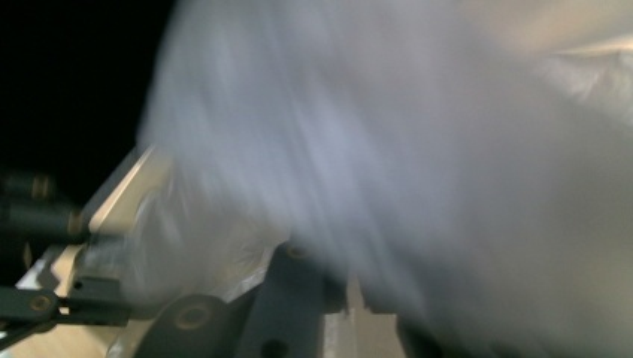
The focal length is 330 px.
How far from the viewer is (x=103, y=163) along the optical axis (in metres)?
1.178

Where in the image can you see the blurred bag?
(418, 149)

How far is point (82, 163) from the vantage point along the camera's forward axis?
42.86 inches

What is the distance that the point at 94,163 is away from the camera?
113.6 cm
